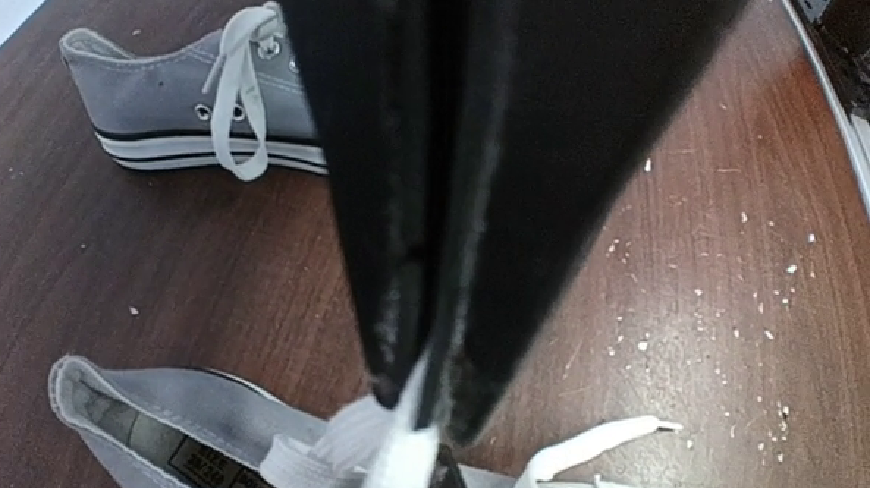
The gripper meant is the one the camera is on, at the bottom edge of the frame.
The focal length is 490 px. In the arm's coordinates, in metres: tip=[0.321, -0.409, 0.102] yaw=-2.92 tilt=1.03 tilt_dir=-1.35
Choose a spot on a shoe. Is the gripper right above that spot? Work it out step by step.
Shoe: pixel (222, 101)
Spot straight below the gripper: (418, 466)
Error right in the picture: about -0.081 m
Error up in the picture: about 0.134 m
Picture right, in the arm's axes = (cos(yaw), sin(yaw)) = (cos(-2.92), sin(-2.92)) = (-0.976, -0.220)
Picture up, in the arm's axes = (-sin(yaw), cos(yaw)) = (0.220, -0.976)
Move = error right * picture right + error up * picture up = -0.081 * (-0.976, -0.220) + 0.134 * (0.220, -0.976) = (0.109, -0.113) m
New position = tip + move = (0.321, -0.409) + (0.109, -0.113) = (0.430, -0.522) m
Length of the move = sqrt(0.109^2 + (-0.113)^2) = 0.157 m
Lined up (within 0.02 m)? 0.157 >= 0.02, so no
